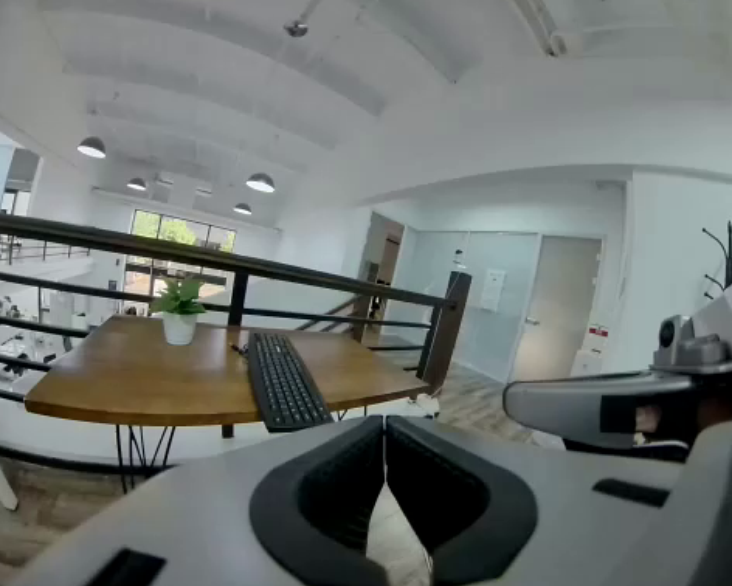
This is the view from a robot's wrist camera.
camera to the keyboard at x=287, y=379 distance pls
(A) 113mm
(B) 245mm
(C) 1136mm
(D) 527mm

(D) 527mm

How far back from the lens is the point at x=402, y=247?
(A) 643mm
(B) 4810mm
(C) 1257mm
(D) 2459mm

(B) 4810mm

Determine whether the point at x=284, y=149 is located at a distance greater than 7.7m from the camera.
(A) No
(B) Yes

(A) No

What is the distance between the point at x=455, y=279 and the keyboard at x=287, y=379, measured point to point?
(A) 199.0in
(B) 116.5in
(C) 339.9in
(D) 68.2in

(D) 68.2in

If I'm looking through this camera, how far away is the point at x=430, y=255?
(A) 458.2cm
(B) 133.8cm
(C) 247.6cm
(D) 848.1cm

(A) 458.2cm

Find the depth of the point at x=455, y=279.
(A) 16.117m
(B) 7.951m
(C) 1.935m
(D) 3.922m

(C) 1.935m

